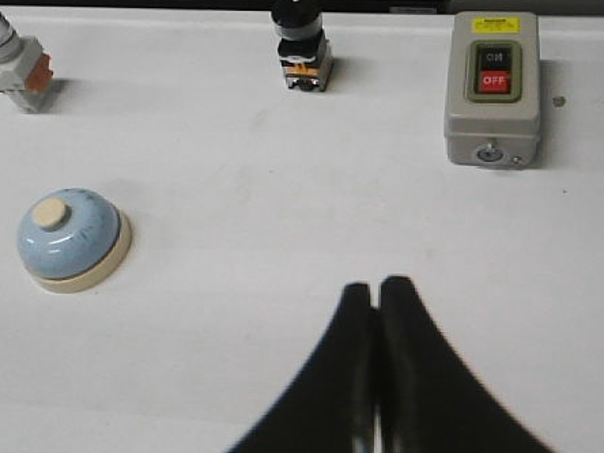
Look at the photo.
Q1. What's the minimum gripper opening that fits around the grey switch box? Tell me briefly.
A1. 0.06 meters, roughly.

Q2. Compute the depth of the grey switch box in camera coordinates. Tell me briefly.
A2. 0.41 meters or so.

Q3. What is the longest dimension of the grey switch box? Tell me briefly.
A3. Approximately 0.11 meters.

